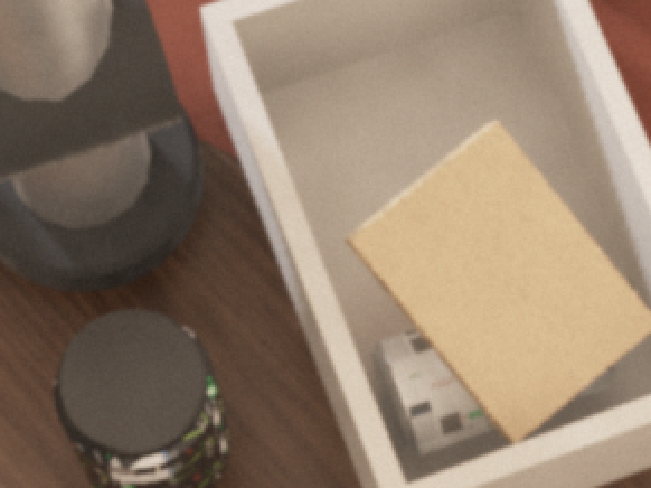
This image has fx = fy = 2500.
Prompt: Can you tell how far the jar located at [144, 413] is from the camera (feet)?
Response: 4.2 feet

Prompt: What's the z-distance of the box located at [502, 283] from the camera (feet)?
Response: 4.3 feet

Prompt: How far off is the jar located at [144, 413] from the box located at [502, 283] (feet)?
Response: 0.6 feet

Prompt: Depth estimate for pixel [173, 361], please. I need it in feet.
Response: 4.2 feet

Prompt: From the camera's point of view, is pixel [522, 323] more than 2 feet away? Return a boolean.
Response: True

